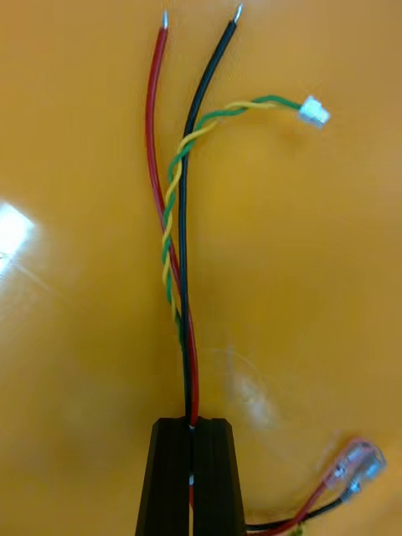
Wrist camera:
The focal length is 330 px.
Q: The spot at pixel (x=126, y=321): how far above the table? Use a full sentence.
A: Relative to the table, the height of the spot at pixel (x=126, y=321) is 0 mm.
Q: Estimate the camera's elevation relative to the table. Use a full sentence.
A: The camera is 82 mm above the table.
